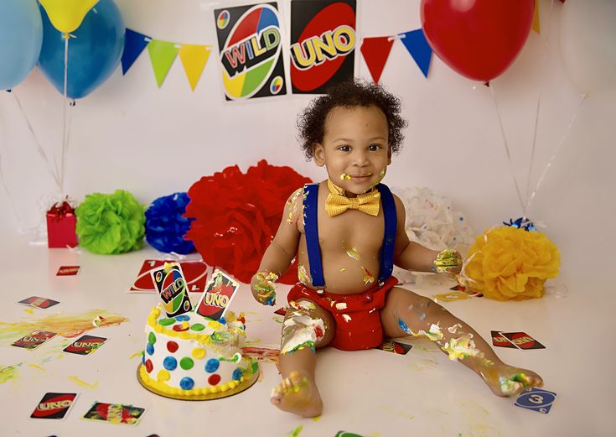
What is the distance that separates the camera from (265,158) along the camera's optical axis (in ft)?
7.88

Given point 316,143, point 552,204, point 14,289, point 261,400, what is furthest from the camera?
point 552,204

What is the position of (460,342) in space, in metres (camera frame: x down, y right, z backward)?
(0.27, 0.33, -1.39)

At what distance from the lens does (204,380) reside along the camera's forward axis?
4.30 feet

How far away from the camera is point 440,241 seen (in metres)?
2.04

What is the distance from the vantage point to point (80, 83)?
2.12 meters

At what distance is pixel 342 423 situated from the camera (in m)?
1.21

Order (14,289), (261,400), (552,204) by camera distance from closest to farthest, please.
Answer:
(261,400) → (14,289) → (552,204)

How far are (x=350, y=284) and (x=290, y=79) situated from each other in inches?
41.0

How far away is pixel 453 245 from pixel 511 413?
94 cm

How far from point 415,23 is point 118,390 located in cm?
158

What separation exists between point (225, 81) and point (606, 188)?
1.35 m

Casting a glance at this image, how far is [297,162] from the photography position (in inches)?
94.0

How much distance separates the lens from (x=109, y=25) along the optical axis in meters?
2.10

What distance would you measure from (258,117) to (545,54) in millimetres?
1009

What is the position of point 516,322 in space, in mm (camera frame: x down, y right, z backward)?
(277, 556, -1733)

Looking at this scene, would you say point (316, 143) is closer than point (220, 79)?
Yes

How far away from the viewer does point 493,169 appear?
2.30 metres

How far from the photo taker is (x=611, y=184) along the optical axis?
83.7 inches

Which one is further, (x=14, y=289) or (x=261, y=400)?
(x=14, y=289)

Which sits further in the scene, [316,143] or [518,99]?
[518,99]

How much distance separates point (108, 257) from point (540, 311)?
1.41 meters

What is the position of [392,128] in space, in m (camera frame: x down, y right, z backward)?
(-0.22, 0.21, -1.58)
